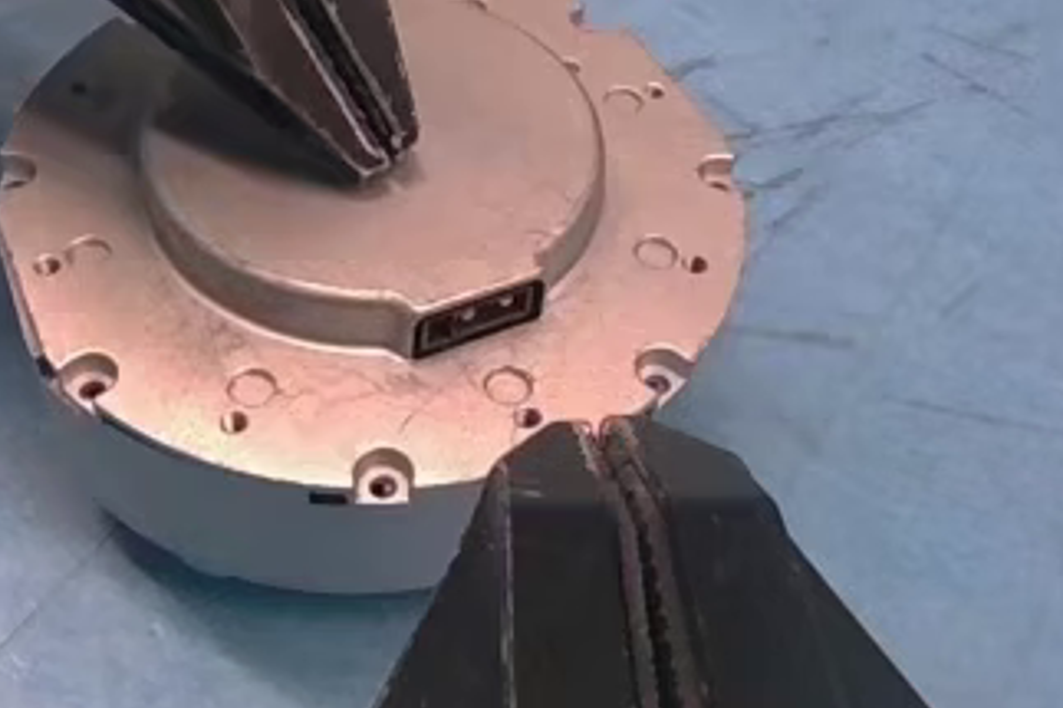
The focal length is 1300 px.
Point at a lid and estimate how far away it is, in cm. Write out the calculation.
Location: (363, 202)
Opposite edges: (21, 315), (728, 160)
Apparent size = √((728 − 21)² + (315 − 160)²) = 724 px
Actual size ≈ 9.3 cm
Distance = focal length × actual size / apparent size = 1300 × 9.3 / 724 = 16.7 cm
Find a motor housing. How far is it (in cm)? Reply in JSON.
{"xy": [232, 508], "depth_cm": 14.5}
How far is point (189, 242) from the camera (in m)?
0.151
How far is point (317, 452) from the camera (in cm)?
14.1
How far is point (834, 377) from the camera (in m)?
0.200
